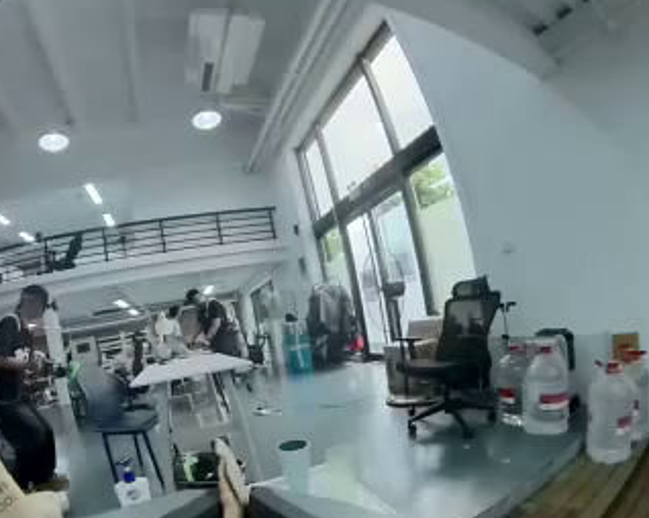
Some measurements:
Input: How far is the spot at (x=84, y=176) from where the picture was taken in cm? Number only.
Output: 555
Input: Point to the cup, then give the depth in cm.
Output: (x=294, y=463), 61 centimetres
